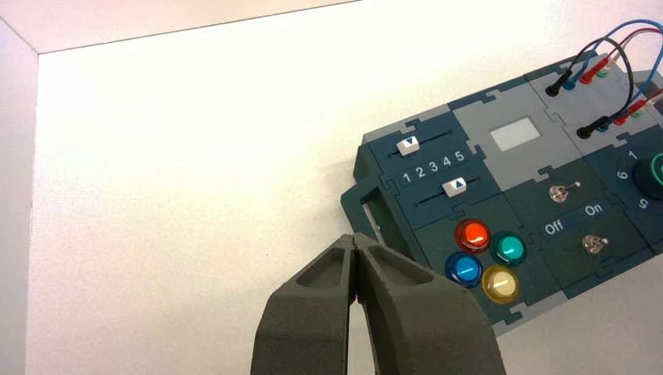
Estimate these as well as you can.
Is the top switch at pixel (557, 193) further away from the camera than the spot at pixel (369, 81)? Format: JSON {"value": false}
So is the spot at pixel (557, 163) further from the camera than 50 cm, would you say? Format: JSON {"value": false}
